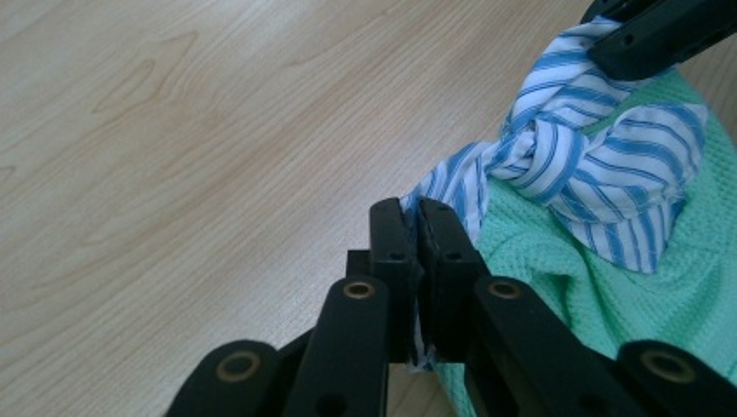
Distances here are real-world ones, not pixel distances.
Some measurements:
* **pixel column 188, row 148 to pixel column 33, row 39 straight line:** 4.0 in
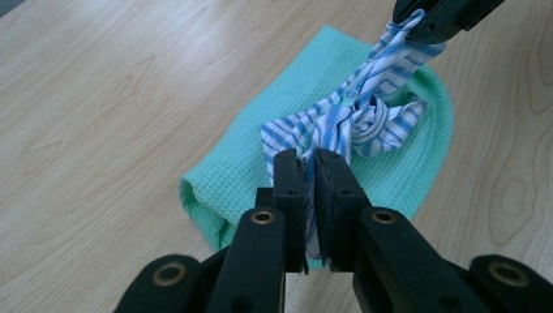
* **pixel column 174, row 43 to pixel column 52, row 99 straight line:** 4.3 in
